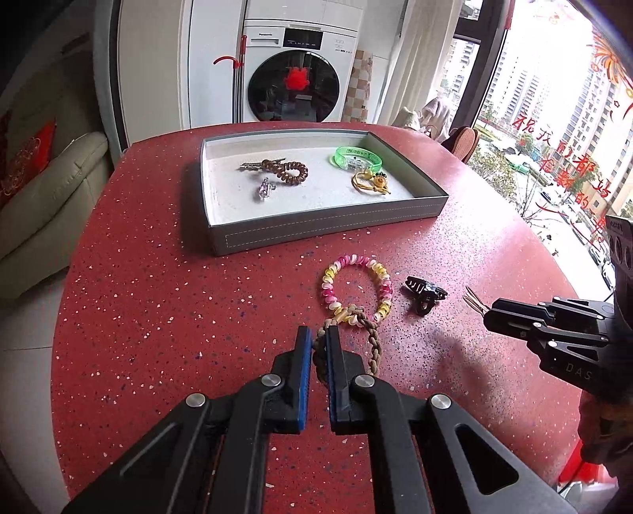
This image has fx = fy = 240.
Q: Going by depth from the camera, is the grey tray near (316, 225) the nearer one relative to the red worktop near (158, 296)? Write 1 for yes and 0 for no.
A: 0
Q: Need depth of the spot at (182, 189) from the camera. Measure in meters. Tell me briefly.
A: Its depth is about 0.268 metres.
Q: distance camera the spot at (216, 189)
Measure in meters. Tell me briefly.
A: It's about 0.269 metres away.
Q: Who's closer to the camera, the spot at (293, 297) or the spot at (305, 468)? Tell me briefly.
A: Pretty sure it's the spot at (305, 468).
